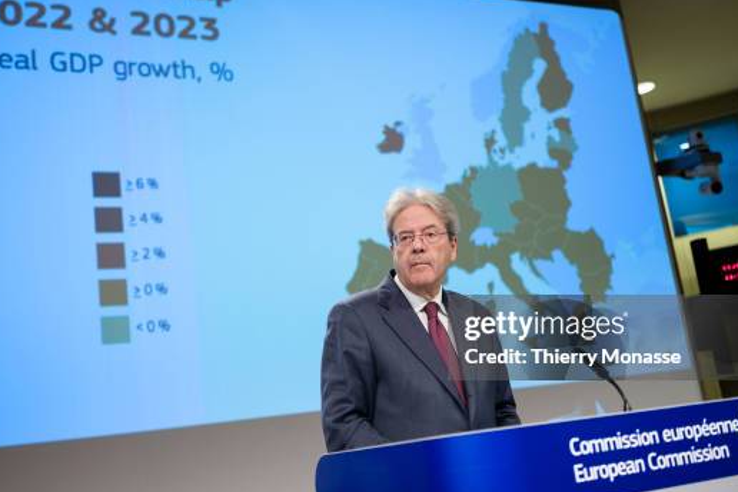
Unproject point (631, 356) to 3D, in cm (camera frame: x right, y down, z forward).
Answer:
(37, 15, 117)

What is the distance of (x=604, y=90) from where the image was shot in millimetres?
4120

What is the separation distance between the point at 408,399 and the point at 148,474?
163cm

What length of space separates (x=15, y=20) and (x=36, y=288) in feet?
3.18

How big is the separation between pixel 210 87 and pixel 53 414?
1.34 meters

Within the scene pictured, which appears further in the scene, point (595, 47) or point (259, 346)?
point (595, 47)

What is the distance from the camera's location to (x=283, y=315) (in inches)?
126

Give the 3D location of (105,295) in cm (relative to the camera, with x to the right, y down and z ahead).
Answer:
(-92, 17, 293)

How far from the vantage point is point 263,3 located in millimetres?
3470

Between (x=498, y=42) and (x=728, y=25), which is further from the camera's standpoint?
(x=728, y=25)

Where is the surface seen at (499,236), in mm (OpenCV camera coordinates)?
(575, -41, 3697)

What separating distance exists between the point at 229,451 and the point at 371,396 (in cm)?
158

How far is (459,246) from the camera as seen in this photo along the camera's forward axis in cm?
362

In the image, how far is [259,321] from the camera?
316 cm

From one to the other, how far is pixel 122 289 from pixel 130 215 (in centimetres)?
27

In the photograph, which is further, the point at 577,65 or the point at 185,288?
the point at 577,65

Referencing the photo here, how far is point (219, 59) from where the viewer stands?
131 inches

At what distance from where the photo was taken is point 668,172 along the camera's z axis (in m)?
5.73

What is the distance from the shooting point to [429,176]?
3580 mm

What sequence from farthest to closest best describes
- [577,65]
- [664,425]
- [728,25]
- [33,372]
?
[728,25] → [577,65] → [33,372] → [664,425]

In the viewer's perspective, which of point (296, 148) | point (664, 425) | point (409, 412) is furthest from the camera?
point (296, 148)

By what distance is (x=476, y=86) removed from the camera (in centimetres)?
379

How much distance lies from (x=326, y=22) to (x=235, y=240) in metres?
1.05
